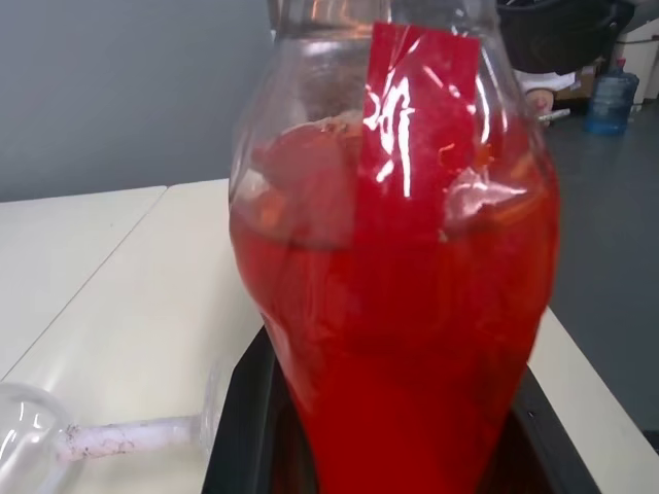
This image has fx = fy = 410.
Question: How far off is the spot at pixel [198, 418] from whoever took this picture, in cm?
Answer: around 19.5 centimetres

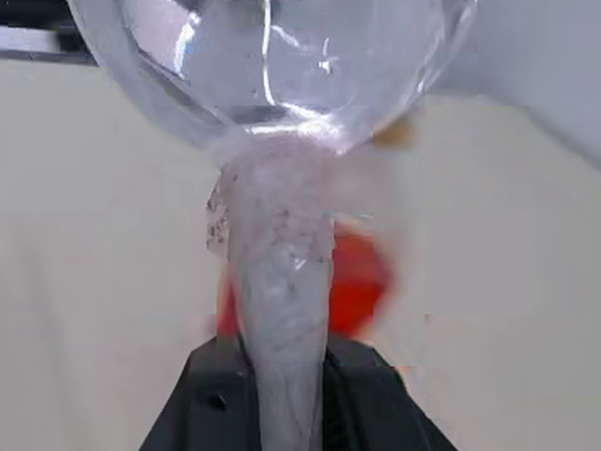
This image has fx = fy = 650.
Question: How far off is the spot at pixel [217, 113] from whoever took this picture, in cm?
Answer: around 11.8 centimetres

